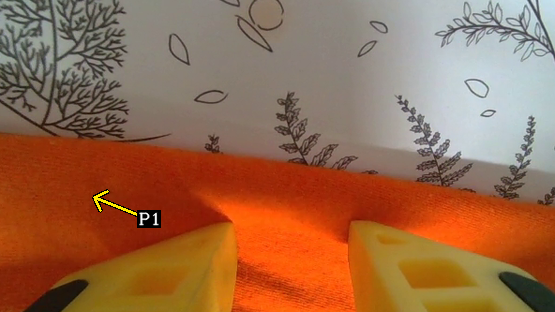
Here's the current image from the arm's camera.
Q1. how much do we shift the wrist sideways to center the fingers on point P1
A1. For point P1: 0.043 m left.

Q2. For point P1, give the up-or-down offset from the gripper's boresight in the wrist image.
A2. Looks like 0.020 m up.

